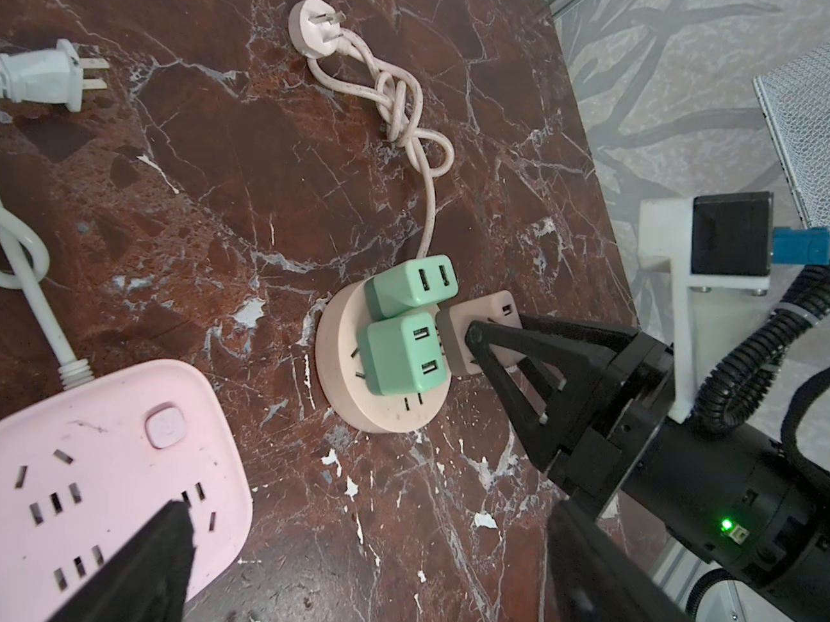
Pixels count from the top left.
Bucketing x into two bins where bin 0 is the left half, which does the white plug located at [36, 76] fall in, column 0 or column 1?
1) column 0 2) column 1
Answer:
1
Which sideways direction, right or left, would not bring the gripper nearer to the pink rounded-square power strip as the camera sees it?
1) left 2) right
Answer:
2
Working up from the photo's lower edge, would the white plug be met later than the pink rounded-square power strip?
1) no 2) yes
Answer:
2
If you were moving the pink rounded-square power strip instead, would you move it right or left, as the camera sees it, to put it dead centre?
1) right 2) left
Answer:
1
